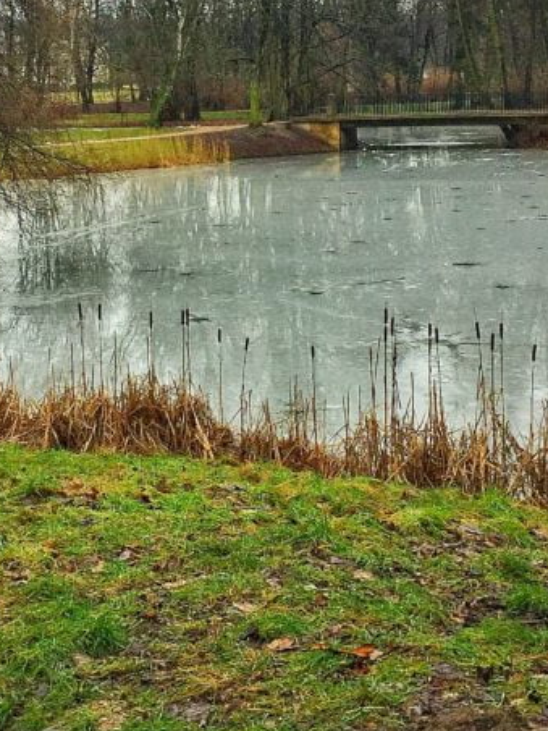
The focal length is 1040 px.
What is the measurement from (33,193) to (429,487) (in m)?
6.02

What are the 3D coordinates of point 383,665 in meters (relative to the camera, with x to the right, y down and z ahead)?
(0.29, 0.81, 3.05)

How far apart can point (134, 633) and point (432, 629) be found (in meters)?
0.89

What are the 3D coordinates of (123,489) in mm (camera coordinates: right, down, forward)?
(-701, 562, 4925)

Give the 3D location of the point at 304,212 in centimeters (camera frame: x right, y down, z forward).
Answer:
(53, -265, 1798)

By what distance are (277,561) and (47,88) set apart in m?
8.05

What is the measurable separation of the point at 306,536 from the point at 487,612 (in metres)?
0.87

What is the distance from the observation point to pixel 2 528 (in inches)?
165

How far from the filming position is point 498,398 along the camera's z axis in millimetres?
7087

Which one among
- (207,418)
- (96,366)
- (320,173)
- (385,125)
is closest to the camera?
(207,418)

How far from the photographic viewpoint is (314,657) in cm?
308

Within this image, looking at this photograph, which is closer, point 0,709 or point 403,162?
point 0,709

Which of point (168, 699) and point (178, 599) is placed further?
point (178, 599)

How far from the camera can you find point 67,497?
4698mm

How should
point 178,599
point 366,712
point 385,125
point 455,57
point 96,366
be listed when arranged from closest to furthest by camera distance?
point 366,712 < point 178,599 < point 96,366 < point 385,125 < point 455,57

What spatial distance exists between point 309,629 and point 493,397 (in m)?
2.96

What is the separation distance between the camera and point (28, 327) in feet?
32.8

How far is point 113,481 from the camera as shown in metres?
5.11

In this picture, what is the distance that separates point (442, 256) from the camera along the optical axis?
1312 cm

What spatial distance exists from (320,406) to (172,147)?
69.6 feet

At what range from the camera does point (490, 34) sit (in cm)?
3478

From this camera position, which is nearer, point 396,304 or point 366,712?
point 366,712

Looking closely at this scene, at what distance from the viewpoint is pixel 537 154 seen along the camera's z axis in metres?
29.2
